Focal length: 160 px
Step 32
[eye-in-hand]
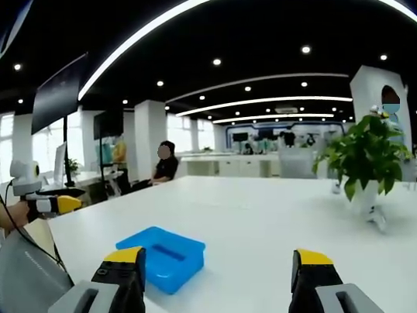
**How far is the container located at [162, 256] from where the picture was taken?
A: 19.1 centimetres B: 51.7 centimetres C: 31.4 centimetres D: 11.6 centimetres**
C

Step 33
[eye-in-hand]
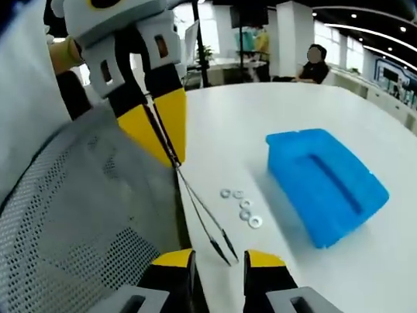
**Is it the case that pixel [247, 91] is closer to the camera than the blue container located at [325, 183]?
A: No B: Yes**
A

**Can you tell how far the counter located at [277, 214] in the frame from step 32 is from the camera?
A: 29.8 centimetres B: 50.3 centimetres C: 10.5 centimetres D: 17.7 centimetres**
B

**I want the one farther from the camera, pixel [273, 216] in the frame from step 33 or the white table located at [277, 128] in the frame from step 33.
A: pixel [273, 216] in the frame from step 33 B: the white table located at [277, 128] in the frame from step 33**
B

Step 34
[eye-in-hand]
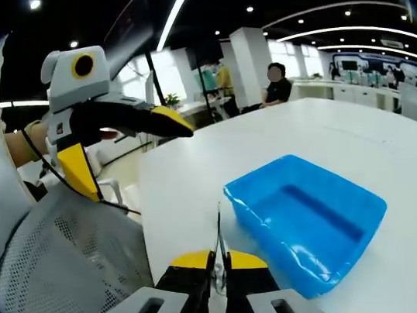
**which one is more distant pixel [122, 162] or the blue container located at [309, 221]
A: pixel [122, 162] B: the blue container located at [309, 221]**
A

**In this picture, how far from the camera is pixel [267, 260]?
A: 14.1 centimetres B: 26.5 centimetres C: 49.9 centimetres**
A

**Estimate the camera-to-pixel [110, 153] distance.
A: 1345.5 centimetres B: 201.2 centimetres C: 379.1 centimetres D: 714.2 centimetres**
C

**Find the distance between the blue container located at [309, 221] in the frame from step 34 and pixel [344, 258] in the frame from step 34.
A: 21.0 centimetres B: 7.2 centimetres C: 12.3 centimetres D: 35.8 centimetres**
B

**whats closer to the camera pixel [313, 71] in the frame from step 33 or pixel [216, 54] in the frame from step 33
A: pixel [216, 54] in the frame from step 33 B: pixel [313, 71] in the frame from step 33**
B

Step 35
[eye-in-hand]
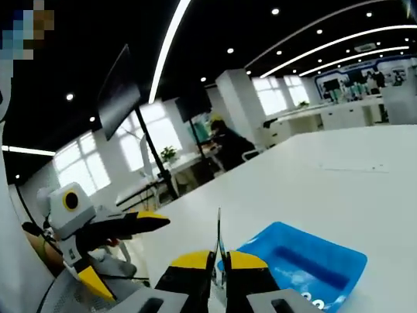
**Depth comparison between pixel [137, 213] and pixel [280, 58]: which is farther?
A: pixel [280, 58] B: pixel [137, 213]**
A

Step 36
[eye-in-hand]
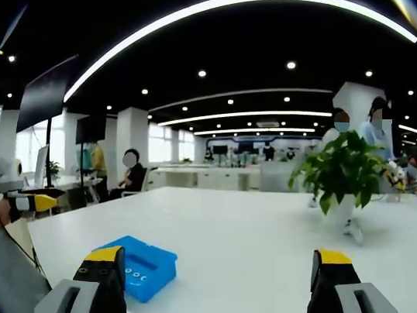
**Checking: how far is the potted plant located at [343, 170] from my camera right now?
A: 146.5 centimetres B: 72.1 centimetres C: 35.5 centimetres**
C

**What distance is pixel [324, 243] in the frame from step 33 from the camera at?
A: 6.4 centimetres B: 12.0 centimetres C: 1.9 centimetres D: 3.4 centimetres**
B

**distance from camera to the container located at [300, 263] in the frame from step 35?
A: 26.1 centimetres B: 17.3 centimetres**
B

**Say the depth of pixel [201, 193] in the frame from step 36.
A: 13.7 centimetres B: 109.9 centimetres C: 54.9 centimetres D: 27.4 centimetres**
B

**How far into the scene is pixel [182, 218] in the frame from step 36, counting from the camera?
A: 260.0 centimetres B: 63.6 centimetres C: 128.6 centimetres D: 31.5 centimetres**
B

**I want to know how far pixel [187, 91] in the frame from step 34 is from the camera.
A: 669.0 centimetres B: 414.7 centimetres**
B

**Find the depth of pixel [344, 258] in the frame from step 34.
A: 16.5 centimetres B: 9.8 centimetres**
B

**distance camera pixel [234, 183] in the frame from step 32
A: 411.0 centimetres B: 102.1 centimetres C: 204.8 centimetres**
B

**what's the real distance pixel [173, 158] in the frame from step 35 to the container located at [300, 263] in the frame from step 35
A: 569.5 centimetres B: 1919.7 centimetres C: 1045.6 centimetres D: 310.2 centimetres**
D

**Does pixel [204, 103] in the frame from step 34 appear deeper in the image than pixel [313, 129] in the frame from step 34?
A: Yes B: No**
A

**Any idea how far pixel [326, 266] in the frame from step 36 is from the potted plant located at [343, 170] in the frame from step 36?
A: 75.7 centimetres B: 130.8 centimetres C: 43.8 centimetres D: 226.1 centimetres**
C

